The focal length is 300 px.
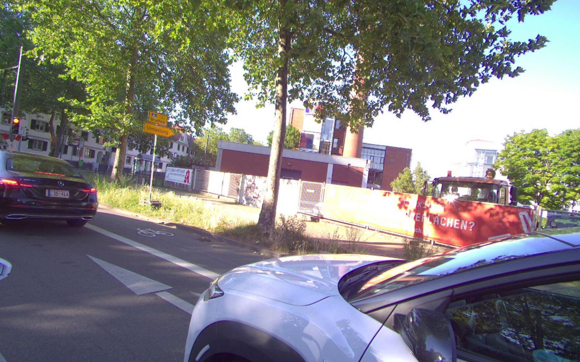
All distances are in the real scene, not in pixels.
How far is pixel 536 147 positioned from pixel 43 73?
139 ft

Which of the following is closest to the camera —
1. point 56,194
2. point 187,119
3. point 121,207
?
point 56,194

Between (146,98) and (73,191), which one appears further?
(146,98)

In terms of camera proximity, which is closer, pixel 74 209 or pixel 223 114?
pixel 74 209

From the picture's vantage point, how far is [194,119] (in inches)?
821

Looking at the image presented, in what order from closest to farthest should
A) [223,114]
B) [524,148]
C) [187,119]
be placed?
[223,114]
[187,119]
[524,148]

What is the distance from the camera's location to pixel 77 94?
31.0 meters

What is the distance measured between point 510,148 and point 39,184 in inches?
1298

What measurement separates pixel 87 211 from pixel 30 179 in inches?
42.3

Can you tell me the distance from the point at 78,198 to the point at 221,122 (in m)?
13.1

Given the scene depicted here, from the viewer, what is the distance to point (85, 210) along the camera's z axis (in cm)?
606

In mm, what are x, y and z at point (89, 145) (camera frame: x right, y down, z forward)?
(-37924, -7930, 56070)

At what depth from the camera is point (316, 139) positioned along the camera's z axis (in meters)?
54.3

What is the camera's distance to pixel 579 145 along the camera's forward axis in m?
22.7

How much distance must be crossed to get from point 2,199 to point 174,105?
1559cm

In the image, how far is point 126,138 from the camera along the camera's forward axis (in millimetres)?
15933

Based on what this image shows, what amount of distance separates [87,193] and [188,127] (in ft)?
47.9

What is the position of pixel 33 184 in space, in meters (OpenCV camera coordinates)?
(-4.68, -0.08, 5.40)

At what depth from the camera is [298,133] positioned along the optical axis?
53.4m

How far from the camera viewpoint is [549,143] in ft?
77.6

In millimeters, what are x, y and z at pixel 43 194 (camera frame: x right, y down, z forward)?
(-4508, 98, 5433)

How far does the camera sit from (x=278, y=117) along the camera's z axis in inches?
318

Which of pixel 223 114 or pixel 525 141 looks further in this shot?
pixel 525 141
